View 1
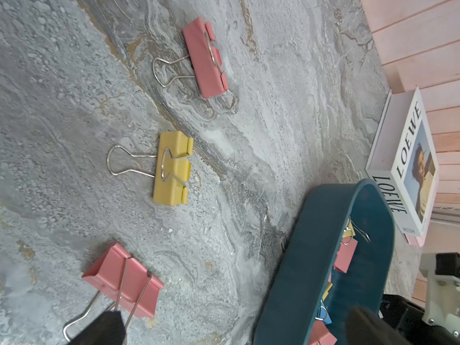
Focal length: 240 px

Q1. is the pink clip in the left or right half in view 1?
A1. Left.

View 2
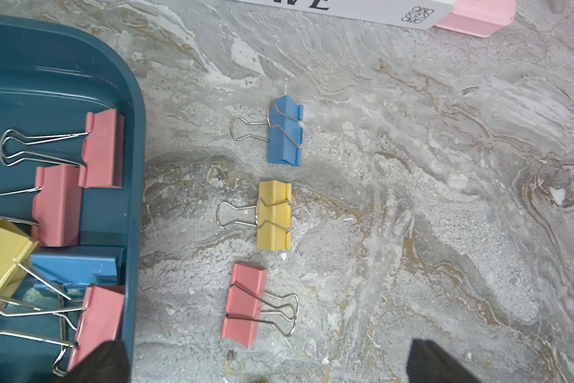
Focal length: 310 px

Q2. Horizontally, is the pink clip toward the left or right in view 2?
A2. Left.

